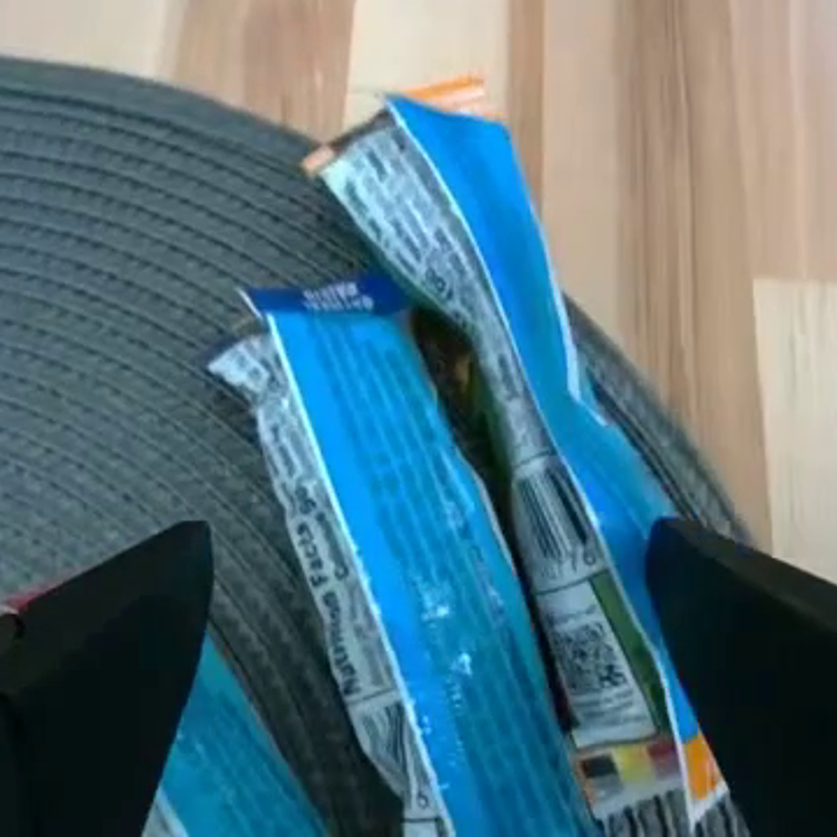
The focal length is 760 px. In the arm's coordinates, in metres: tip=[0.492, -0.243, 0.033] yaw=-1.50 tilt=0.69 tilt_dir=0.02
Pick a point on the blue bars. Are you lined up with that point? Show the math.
Blue bars: at (408, 559)
Going straight down, the gripper lands at: (436, 560)
Offset right in the picture: about -0.004 m
Offset up in the picture: about 0.000 m
Picture right, in the arm's axes = (cos(yaw), sin(yaw)) = (cos(-1.50), sin(-1.50)) = (0.071, -0.997)
Picture up, in the arm's axes = (-sin(yaw), cos(yaw)) = (0.997, 0.071)
Move = offset right * picture right + offset up * picture up = -0.004 * (0.071, -0.997) + 0.000 * (0.997, 0.071) = (0.000, 0.004) m
Goal = tip + move = (0.492, -0.243) + (0.000, 0.004) = (0.492, -0.239) m
Distance to move = sqrt(0.000^2 + 0.004^2) = 0.004 m
Lined up (within 0.02 m)? 0.004 < 0.02, so yes
